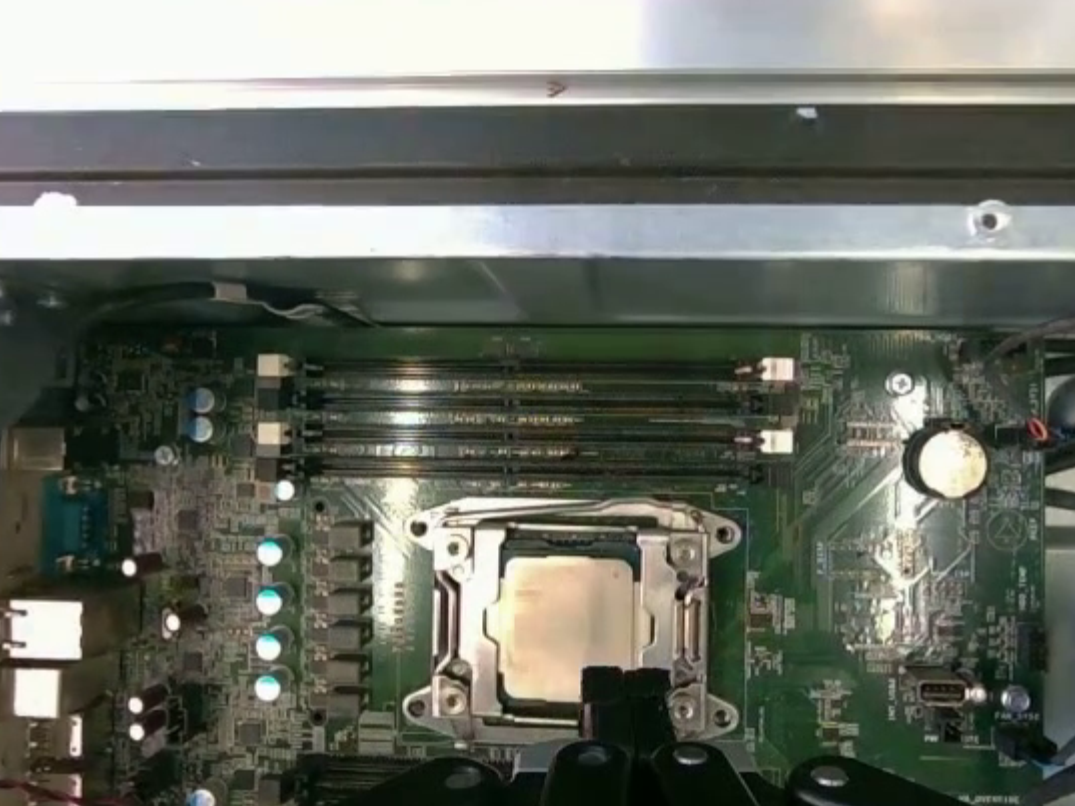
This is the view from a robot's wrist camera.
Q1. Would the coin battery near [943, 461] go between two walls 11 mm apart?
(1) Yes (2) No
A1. 2

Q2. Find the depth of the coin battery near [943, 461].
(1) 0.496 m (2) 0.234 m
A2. 2

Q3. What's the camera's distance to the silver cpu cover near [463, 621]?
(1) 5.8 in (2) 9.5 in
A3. 2

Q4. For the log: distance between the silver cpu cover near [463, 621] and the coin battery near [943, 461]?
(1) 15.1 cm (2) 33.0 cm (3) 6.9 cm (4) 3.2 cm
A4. 1

